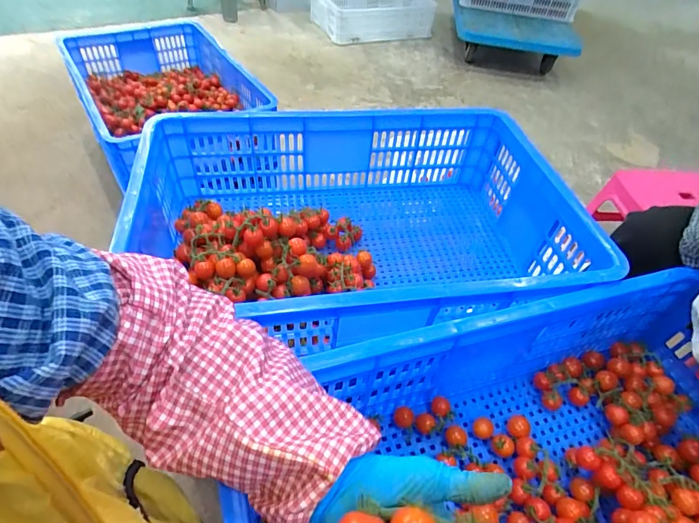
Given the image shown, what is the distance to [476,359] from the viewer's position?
488 millimetres

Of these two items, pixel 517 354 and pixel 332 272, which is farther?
pixel 332 272

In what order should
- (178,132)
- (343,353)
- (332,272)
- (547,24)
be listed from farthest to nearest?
(547,24) → (178,132) → (332,272) → (343,353)

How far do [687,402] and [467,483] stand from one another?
474 millimetres

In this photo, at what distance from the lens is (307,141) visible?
71.9 centimetres

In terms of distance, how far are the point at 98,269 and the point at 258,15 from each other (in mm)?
2460

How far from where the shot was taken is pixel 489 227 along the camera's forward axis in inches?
30.80

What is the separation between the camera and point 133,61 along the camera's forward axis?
4.203ft

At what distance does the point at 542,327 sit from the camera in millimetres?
479

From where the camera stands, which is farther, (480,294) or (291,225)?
(291,225)

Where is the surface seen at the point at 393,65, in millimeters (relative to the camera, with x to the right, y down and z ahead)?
(226, -1016, 2164)

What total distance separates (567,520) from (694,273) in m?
0.345

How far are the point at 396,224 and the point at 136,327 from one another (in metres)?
0.573

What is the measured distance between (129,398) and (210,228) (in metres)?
0.350

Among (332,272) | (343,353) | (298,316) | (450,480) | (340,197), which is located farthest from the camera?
(340,197)

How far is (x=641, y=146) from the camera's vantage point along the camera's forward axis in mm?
1775

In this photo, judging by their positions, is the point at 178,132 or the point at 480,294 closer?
the point at 480,294

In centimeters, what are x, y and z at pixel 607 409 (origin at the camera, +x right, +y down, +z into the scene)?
(32.7, 18.8, 52.9)

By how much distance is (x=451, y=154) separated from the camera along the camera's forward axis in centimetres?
80.1

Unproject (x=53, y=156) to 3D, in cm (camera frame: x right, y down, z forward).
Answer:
(-105.8, -37.6, 149.2)

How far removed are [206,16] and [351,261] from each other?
2186 millimetres

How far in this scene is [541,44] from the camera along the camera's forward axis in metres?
2.008

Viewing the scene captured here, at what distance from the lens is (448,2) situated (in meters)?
2.159
